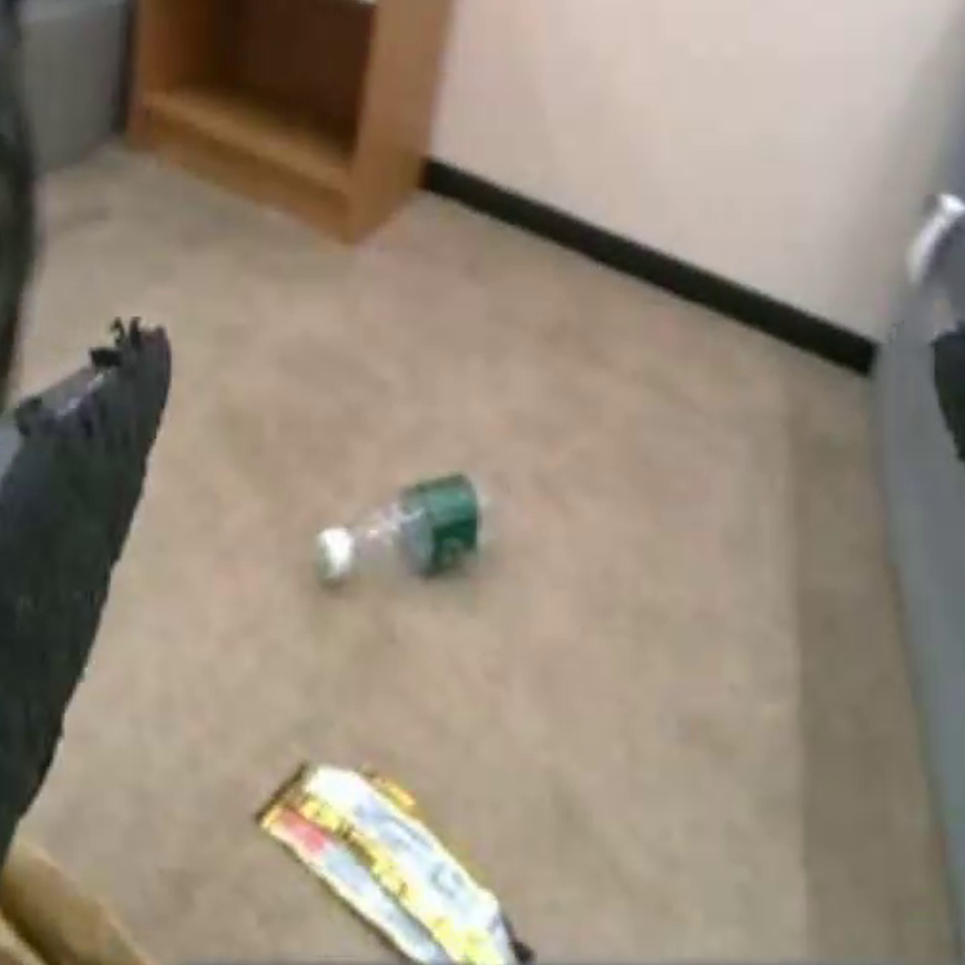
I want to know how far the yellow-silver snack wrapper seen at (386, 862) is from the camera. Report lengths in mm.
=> Measured from the camera, the yellow-silver snack wrapper seen at (386, 862) is 617 mm away.
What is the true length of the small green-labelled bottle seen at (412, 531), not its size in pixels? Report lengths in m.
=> Judging from the image, the small green-labelled bottle seen at (412, 531) is about 0.152 m long.
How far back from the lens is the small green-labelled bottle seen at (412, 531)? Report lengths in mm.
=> The small green-labelled bottle seen at (412, 531) has a depth from the camera of 845 mm.
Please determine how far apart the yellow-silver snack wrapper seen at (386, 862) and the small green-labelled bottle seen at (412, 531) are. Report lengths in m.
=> The vector from the yellow-silver snack wrapper seen at (386, 862) to the small green-labelled bottle seen at (412, 531) has a length of 0.265 m.
